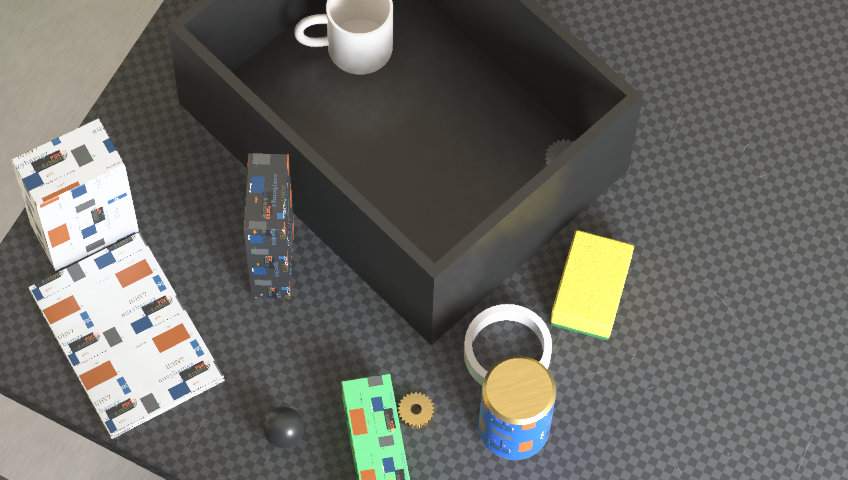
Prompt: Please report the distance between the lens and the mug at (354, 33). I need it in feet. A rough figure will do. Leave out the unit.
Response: 9

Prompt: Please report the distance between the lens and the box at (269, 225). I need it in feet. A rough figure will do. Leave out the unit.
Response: 8

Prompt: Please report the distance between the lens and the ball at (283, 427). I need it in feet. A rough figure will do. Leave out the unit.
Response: 8

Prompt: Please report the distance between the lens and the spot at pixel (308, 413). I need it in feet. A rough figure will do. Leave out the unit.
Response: 8

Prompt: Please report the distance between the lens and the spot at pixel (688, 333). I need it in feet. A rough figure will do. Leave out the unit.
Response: 8

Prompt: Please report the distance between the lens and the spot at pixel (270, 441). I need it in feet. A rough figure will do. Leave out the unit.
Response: 8

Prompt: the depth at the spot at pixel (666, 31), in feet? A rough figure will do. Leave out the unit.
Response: 9

